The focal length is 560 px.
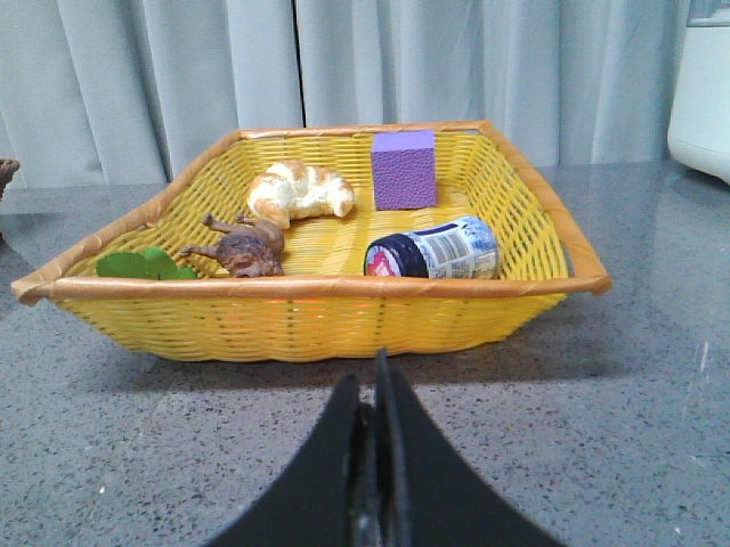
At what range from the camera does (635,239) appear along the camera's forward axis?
18.59 inches

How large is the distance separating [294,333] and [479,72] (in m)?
0.545

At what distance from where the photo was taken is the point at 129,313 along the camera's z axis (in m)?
0.281

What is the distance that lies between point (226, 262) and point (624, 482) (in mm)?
279

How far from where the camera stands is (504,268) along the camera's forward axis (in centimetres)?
37.5

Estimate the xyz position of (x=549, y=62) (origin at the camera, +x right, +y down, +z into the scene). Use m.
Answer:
(0.231, -0.244, 0.698)

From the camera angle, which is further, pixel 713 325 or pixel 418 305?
pixel 713 325

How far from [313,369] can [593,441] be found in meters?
0.146

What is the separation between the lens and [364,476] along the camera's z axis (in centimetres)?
8.4

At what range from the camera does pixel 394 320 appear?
28.1 centimetres

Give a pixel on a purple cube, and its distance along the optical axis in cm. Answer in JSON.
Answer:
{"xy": [405, 170], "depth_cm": 52.6}

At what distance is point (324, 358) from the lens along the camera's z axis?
0.308m

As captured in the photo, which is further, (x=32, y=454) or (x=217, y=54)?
(x=217, y=54)

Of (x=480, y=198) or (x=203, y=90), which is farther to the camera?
(x=203, y=90)

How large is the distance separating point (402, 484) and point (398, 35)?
27.24 inches

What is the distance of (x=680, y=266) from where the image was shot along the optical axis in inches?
16.39

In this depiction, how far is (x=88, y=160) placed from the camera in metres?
0.771

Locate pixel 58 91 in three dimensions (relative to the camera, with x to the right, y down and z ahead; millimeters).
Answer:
(-393, -219, 736)

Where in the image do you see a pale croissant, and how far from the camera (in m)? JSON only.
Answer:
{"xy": [298, 190], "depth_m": 0.519}
